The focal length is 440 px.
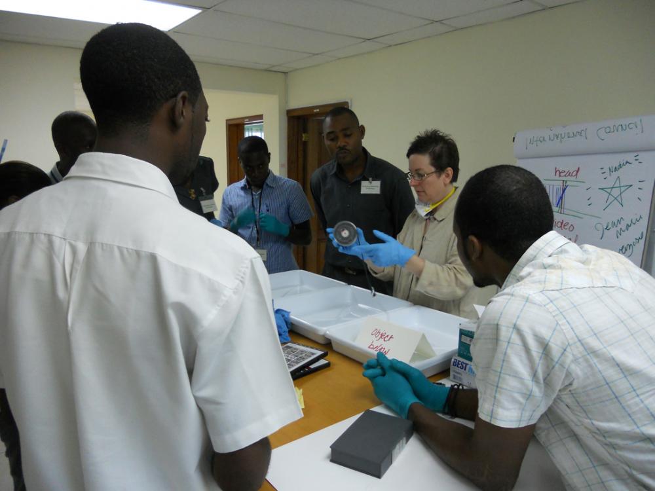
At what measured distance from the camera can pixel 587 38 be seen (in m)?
2.53

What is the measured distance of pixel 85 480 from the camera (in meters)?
0.61

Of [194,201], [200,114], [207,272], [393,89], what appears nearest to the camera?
[207,272]

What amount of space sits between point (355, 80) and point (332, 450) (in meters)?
3.65

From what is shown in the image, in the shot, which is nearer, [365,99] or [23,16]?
[23,16]

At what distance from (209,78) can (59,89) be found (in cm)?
129

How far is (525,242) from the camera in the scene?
3.15 feet

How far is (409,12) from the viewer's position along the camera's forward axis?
9.08 feet

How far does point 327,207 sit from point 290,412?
221 cm

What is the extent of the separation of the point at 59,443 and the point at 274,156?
14.6ft

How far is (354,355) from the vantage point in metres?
1.42

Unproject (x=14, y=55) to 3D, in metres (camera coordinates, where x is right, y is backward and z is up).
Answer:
(-2.43, -3.46, 1.48)

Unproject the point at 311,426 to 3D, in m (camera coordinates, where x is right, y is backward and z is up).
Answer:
(-0.04, -1.07, -0.44)

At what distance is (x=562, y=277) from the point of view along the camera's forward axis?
832mm

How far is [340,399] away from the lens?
1195 mm

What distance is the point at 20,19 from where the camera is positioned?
9.46 feet

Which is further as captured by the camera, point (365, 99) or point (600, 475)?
point (365, 99)

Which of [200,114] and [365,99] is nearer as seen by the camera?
[200,114]

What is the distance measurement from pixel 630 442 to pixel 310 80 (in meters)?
4.27

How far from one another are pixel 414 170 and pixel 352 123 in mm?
828

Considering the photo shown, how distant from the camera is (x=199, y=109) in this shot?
2.39 feet

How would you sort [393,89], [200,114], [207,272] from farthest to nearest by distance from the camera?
[393,89], [200,114], [207,272]

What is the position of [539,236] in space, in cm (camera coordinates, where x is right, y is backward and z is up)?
(46, -97, 2)
